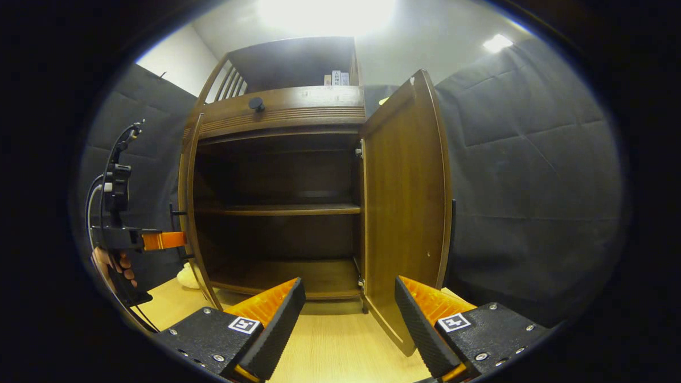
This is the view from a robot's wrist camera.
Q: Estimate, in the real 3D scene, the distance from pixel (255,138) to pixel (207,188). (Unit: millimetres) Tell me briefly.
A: A string stretched from pixel (255,138) to pixel (207,188) would measure 315 mm.
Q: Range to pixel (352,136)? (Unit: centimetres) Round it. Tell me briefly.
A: The distance from the camera to pixel (352,136) is 47 cm.
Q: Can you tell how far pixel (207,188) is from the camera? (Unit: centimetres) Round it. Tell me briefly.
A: From the viewpoint of this photo, pixel (207,188) is 53 cm away.
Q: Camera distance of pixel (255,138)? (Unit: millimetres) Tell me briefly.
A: The camera is separated from pixel (255,138) by 425 mm.
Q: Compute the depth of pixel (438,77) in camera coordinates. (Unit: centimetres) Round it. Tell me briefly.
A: In camera coordinates, pixel (438,77) has a depth of 97 cm.
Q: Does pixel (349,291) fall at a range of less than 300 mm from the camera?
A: No
